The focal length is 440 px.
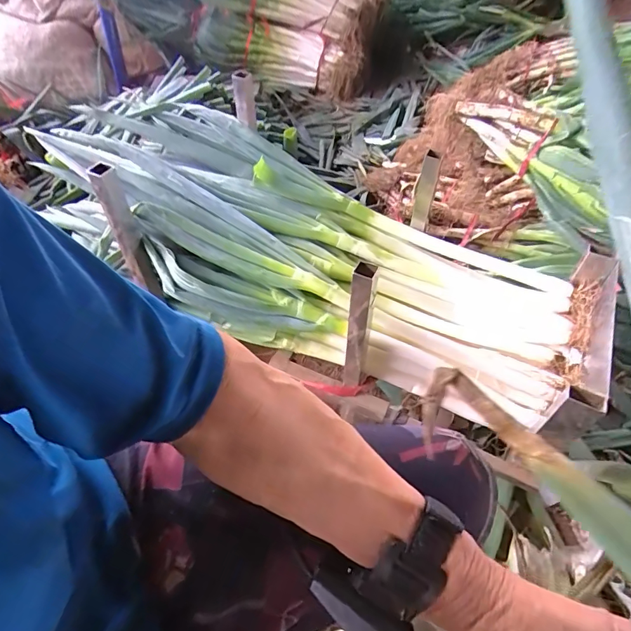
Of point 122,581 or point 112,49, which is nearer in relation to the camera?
point 122,581

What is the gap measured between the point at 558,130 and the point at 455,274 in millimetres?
429

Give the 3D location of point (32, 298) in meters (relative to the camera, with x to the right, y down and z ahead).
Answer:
(-0.122, -0.008, 0.189)

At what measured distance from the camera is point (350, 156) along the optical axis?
1355mm

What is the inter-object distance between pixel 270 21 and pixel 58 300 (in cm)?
170.9

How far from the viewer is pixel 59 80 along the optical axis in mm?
1461

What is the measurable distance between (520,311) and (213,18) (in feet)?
4.950

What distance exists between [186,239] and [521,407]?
53.5 centimetres

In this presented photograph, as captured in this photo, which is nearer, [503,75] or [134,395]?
[134,395]

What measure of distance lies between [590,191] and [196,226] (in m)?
0.748

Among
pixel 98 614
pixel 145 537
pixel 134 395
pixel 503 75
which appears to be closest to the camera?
pixel 134 395

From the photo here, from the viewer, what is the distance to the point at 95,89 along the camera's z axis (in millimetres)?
1494

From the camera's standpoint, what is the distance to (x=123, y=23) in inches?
60.14

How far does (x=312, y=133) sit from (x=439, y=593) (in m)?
1.415

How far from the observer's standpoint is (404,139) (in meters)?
1.321

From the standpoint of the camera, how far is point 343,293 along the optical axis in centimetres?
63.2

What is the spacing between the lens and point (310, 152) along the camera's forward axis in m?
1.361

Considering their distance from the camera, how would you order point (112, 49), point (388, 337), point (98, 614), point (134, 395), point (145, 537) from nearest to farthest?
point (134, 395) → point (98, 614) → point (145, 537) → point (388, 337) → point (112, 49)

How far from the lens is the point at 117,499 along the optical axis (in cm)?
32.1

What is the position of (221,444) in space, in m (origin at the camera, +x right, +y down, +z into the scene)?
(-0.059, 0.081, 0.273)

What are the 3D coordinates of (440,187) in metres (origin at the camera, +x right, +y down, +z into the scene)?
(0.322, -0.330, 1.127)

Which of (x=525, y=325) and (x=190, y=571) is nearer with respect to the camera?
(x=190, y=571)

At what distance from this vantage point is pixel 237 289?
63.4cm
